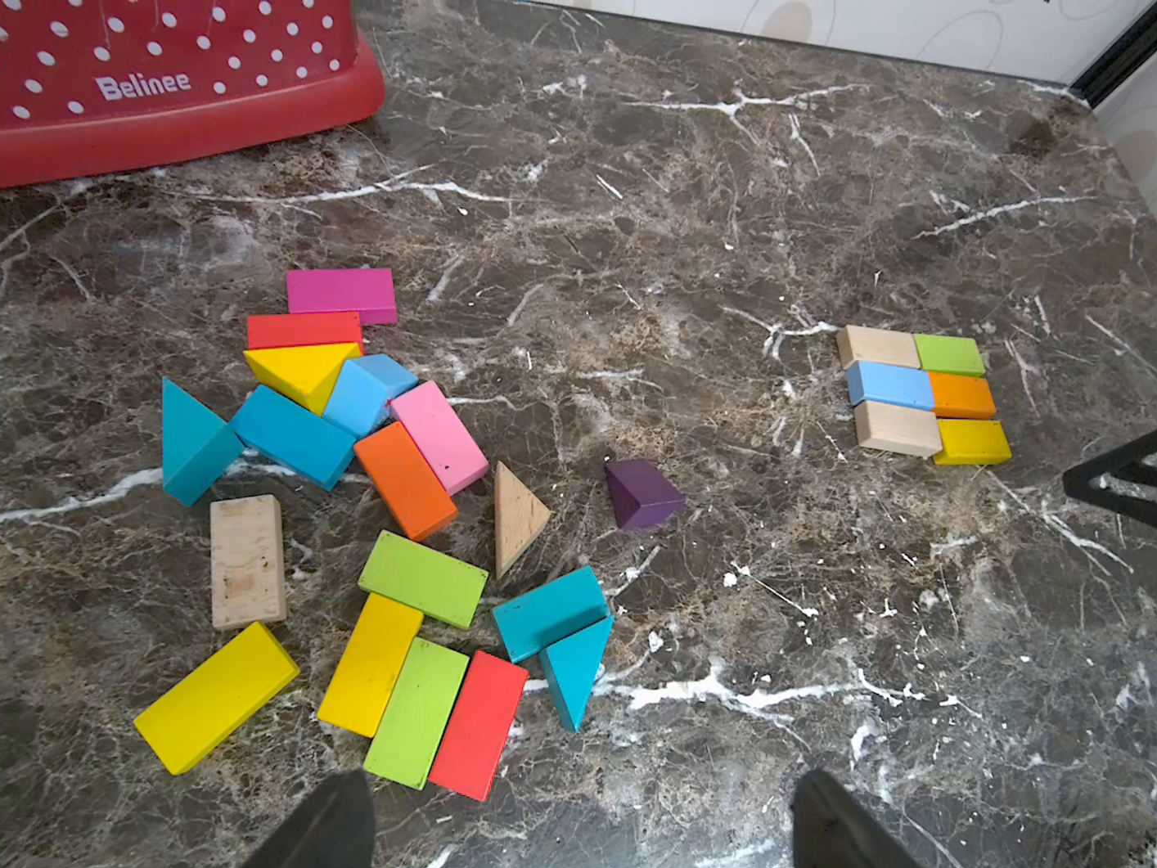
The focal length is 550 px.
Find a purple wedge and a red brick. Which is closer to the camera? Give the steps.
Purple wedge: at (641, 495), depth ≈ 31.4 cm
Red brick: at (481, 726), depth ≈ 27.1 cm
Depths: 27.1 < 31.4
Closer: red brick
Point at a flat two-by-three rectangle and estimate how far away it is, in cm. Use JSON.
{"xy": [920, 394], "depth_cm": 41.1}
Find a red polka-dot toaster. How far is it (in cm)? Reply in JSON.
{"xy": [78, 92], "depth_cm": 29.2}
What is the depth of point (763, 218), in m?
0.457
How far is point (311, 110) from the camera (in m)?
0.355
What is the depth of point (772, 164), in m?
0.481
